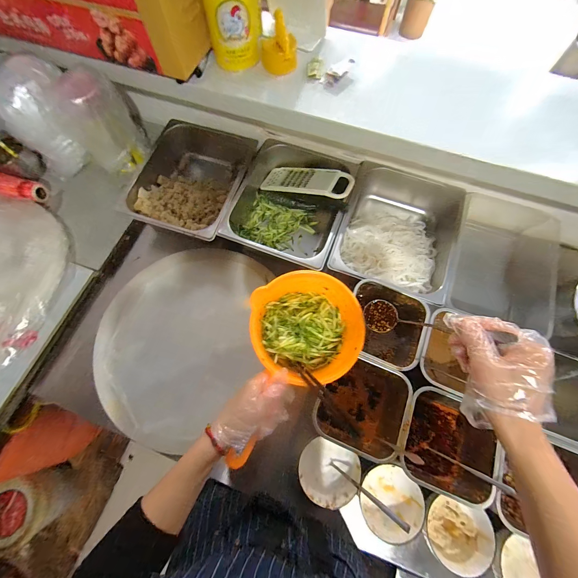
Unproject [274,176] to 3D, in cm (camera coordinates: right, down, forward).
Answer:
(-4.0, -31.3, 72.9)

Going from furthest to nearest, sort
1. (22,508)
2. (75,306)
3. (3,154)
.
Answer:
(22,508)
(3,154)
(75,306)

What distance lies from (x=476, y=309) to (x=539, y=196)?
28.7 centimetres

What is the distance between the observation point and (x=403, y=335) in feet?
1.99

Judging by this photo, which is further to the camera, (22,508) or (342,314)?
(22,508)

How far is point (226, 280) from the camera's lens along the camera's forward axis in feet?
2.14

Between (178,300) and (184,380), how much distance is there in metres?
0.19

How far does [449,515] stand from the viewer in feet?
1.64

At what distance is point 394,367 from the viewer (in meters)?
0.51

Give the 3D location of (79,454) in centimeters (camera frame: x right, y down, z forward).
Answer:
(-95.7, 75.3, 119.0)

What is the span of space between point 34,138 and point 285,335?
0.77 metres

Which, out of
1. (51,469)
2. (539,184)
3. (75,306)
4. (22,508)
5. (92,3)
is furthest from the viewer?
(51,469)

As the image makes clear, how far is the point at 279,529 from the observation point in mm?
404

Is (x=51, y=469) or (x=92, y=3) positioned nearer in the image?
(x=92, y=3)

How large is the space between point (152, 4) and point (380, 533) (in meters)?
0.98

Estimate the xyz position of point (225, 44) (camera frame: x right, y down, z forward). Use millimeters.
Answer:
(-130, -494, 529)

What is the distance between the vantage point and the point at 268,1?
0.60 metres

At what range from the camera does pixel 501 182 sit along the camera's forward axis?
608 millimetres

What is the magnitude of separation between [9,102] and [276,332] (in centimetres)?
76.9

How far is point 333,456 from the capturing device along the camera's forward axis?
52.6 cm

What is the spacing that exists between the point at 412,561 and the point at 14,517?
1.39 meters

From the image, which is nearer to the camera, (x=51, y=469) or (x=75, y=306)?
(x=75, y=306)

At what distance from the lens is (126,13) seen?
1.540 ft
